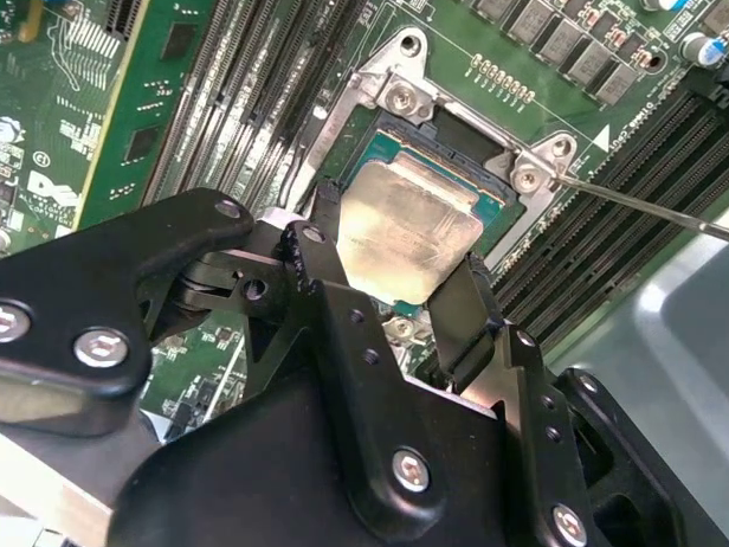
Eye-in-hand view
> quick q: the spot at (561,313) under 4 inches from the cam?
No.
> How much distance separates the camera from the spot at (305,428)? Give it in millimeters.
The spot at (305,428) sits about 68 millimeters away.
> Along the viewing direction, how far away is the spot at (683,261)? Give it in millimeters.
Looks like 164 millimeters.
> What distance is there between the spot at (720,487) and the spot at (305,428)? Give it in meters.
About 0.124 meters, straight-line.
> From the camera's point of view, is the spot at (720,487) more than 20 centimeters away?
No.
